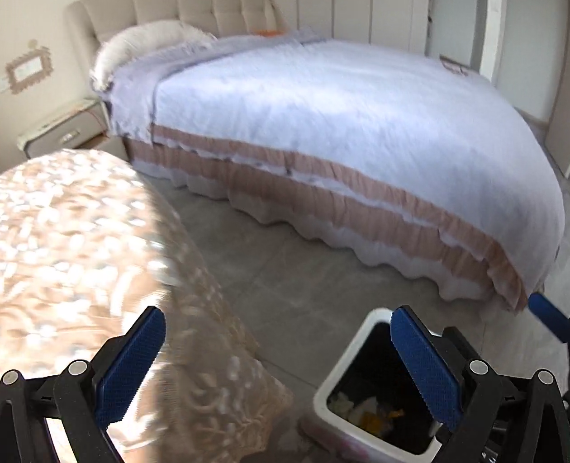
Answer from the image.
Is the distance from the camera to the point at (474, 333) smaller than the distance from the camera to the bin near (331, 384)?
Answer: No
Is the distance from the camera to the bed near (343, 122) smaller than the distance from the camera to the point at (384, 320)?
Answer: No
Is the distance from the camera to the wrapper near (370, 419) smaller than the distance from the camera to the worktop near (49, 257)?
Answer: No
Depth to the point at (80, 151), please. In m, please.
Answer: 0.344
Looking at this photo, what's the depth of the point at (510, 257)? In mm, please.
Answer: 481
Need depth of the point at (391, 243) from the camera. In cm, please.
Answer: 73.6
